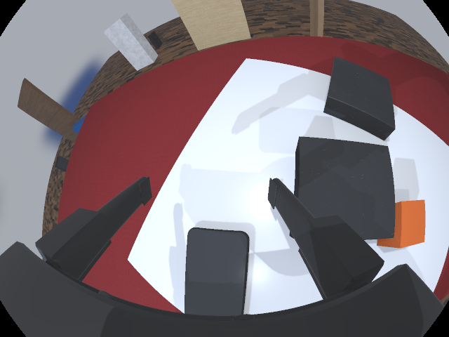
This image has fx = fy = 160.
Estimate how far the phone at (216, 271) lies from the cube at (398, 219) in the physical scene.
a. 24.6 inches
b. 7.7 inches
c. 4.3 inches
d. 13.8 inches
b.
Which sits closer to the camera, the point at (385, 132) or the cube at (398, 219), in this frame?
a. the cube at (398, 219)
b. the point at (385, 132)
a.
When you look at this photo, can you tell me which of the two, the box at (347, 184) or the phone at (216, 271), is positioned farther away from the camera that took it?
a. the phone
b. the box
a.
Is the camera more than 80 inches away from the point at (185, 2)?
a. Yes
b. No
b.
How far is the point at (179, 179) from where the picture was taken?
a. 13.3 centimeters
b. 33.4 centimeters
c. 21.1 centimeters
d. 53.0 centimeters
c.
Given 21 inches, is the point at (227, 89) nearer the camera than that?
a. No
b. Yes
b.
